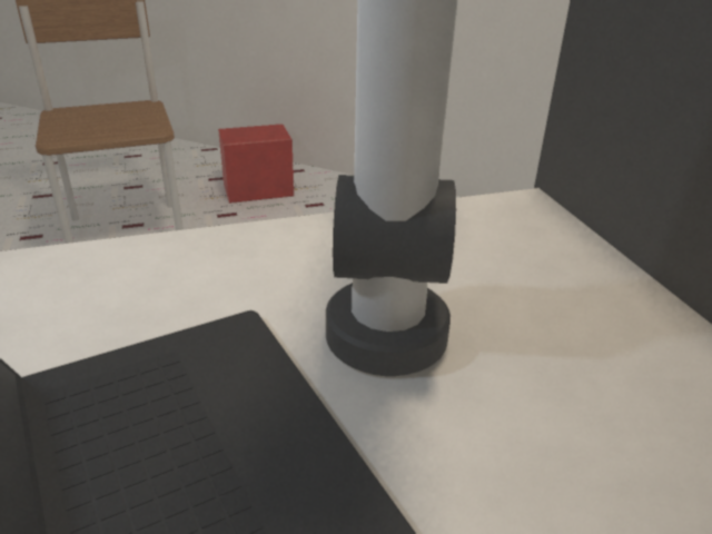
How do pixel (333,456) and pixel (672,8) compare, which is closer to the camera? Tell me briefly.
Going with pixel (333,456).
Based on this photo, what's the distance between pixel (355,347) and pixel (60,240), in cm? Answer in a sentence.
It comes to 218.4 centimetres.
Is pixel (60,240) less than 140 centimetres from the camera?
nope
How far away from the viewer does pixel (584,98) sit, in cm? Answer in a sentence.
Pixel (584,98) sits about 78.2 centimetres away.
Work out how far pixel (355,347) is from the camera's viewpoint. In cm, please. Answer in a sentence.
The camera is 54.8 centimetres from pixel (355,347).
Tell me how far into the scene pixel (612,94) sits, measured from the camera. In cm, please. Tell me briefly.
73.2 centimetres.
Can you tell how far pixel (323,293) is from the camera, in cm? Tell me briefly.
Roughly 66.9 centimetres.
